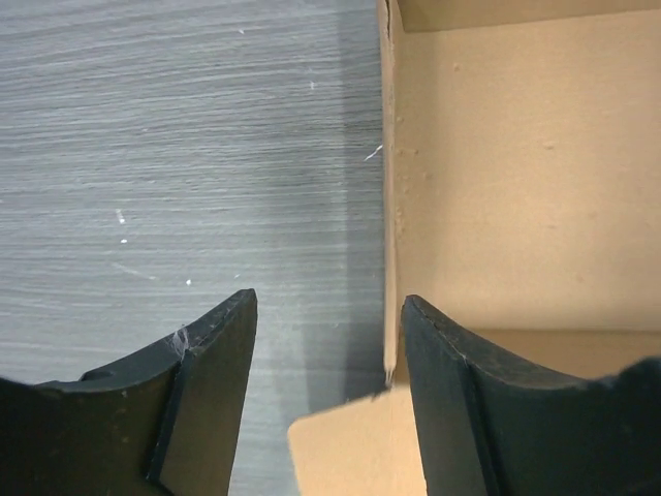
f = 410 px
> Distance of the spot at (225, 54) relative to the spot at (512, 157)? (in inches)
approx. 7.3 in
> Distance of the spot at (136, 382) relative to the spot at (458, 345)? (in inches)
approx. 2.6 in
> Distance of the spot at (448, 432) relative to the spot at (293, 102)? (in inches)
approx. 8.4 in
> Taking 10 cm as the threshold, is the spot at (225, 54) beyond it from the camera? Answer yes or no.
yes
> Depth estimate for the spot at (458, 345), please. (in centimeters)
approx. 9.3 cm
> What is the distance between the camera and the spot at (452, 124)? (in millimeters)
approx. 236 mm
